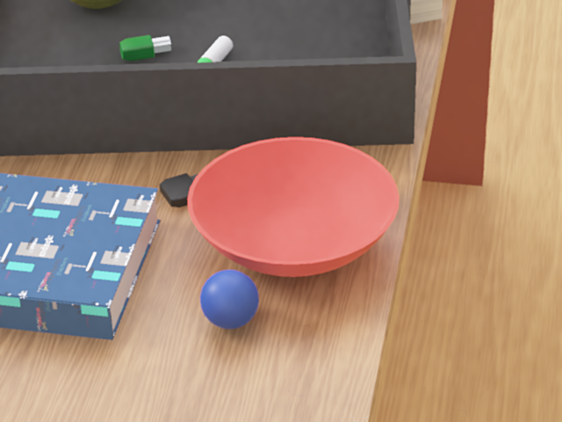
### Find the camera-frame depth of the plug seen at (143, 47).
1.4 meters

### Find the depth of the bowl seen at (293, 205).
1.3 meters

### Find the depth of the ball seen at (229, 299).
1.1 meters

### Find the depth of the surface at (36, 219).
1.2 meters

